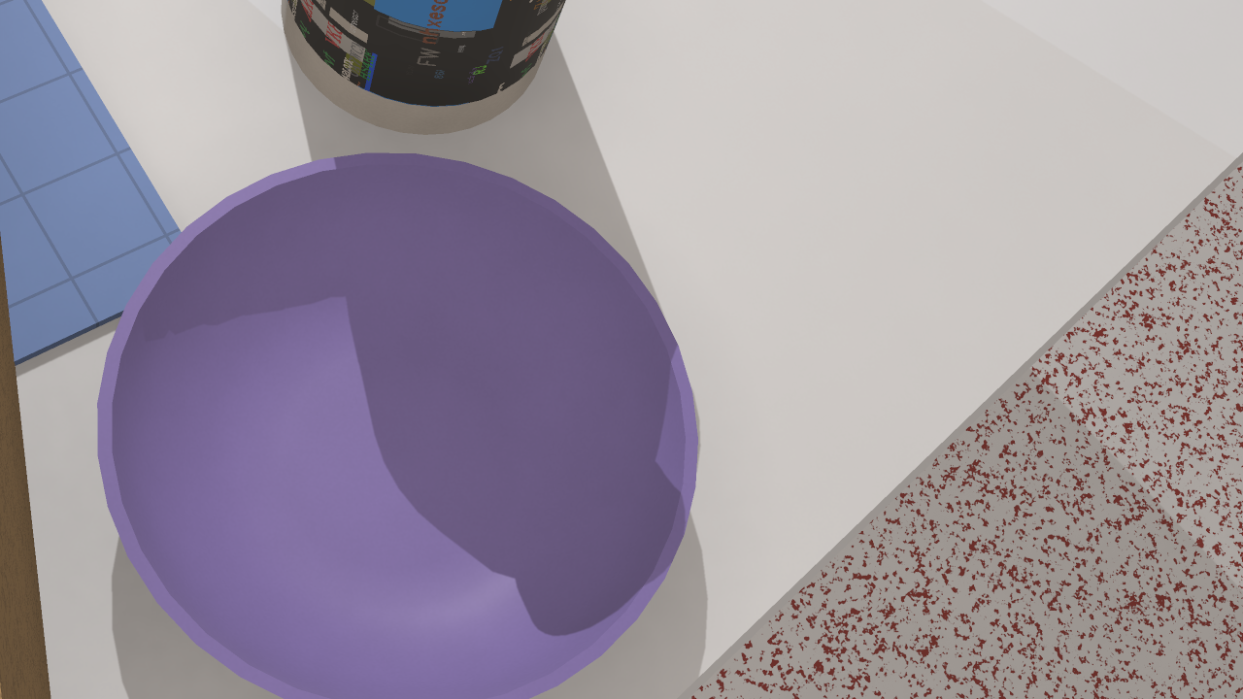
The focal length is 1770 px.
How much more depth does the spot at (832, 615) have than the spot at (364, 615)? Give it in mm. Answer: around 923 millimeters
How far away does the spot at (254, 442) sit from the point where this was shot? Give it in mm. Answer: around 405 millimeters
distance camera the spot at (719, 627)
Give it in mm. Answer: around 420 millimeters
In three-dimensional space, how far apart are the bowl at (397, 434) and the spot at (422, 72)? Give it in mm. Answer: around 86 millimeters
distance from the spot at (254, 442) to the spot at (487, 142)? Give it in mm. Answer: around 101 millimeters
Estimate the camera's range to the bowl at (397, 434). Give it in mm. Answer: around 414 millimeters
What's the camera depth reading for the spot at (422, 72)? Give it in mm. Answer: around 419 millimeters
